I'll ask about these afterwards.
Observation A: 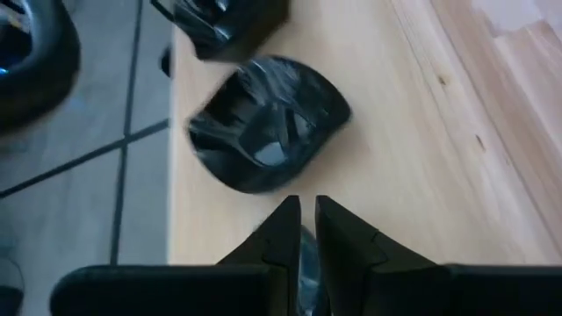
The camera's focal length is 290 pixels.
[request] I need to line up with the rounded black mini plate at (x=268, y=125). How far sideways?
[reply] left: 19 mm
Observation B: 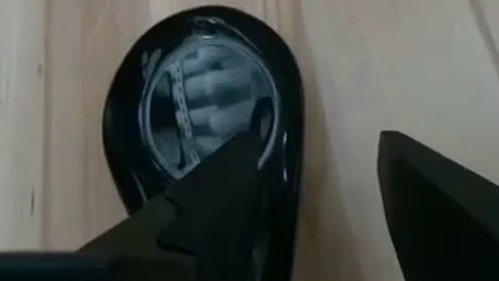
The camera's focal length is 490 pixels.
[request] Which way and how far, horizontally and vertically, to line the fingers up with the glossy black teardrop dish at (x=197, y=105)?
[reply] left: 29 mm, up: 7 mm
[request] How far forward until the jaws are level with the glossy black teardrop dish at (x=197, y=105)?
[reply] 12 mm
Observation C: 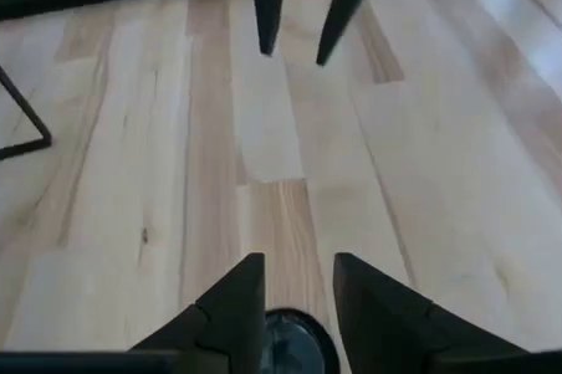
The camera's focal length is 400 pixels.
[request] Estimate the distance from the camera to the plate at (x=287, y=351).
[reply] 185 mm
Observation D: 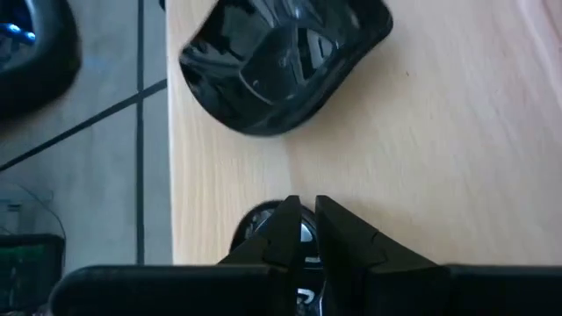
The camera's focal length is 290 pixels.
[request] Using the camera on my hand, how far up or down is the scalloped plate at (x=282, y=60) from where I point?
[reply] up: 54 mm
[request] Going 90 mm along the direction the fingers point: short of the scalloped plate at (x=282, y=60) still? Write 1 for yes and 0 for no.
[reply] 0
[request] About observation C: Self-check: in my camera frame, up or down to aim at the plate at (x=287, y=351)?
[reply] down
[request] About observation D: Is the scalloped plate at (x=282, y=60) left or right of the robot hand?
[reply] left
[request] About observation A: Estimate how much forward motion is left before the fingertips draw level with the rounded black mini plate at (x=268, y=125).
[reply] 76 mm
